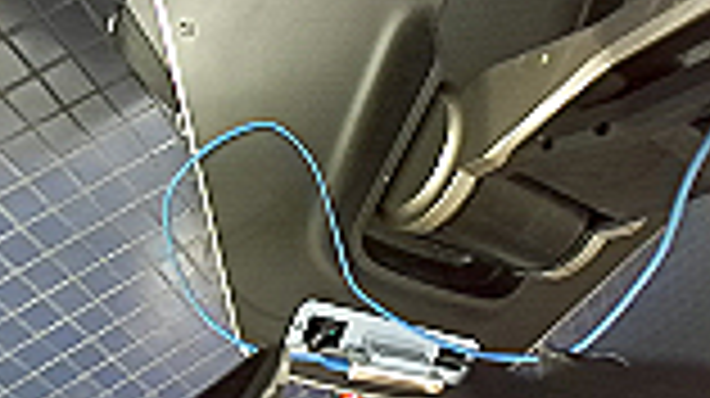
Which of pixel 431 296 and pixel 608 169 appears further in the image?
pixel 431 296

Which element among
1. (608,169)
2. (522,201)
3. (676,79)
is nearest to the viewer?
(676,79)

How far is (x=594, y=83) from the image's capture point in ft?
0.793

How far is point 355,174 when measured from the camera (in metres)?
0.346

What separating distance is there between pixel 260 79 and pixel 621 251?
460mm

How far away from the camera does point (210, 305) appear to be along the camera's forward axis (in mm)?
703

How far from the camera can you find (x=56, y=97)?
53.8 cm

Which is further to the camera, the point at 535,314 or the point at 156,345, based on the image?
the point at 156,345

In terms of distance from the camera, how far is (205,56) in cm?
29.5

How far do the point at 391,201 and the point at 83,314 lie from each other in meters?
0.596

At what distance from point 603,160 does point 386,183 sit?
152mm

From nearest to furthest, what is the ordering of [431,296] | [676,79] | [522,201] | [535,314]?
[676,79] → [522,201] → [431,296] → [535,314]

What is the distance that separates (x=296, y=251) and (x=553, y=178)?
20.8 centimetres

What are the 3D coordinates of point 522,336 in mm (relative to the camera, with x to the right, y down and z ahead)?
(197, 163, 477)

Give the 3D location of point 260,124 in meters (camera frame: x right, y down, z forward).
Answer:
(-0.074, -0.058, 0.313)

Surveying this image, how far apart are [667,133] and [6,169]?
0.730 metres

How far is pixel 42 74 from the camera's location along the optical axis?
52.5 centimetres

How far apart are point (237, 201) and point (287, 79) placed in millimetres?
105

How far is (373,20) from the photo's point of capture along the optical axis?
1.104 ft

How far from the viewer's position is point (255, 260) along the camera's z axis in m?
0.338

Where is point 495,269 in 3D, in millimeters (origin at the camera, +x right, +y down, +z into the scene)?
(158, 79, 457)

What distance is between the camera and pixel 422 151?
31.6 centimetres

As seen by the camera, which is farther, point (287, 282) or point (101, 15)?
point (101, 15)
